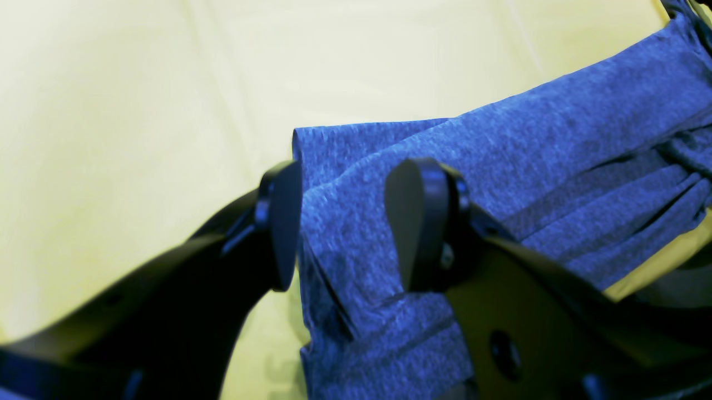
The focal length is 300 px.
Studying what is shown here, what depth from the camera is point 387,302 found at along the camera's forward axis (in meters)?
0.203

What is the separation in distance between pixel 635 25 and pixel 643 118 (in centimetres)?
12.6

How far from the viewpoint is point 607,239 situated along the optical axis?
260mm

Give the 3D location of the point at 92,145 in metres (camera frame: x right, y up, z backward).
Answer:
(-0.178, 0.038, -0.197)

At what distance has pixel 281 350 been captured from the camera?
0.661 feet

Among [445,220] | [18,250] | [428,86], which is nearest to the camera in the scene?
[445,220]

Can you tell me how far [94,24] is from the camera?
20.9cm

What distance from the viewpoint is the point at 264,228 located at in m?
0.083

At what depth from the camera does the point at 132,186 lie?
19.9 cm

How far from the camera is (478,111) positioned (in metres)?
0.260

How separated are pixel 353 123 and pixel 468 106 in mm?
106

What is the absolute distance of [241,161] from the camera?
21.6 cm

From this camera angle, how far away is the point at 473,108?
0.266 m

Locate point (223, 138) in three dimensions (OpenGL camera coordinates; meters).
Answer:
(-0.099, 0.047, -0.216)

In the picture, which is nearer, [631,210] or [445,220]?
[445,220]

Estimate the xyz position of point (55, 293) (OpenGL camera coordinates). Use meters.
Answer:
(-0.187, -0.055, -0.181)

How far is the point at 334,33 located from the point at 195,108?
0.125 metres

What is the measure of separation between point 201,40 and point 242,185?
11.5cm

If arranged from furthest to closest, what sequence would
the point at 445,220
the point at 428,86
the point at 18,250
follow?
1. the point at 428,86
2. the point at 18,250
3. the point at 445,220

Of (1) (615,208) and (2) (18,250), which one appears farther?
(1) (615,208)

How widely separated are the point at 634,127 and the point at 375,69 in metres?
0.254

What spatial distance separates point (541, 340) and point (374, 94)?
22.2 cm

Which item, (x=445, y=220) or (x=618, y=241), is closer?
(x=445, y=220)
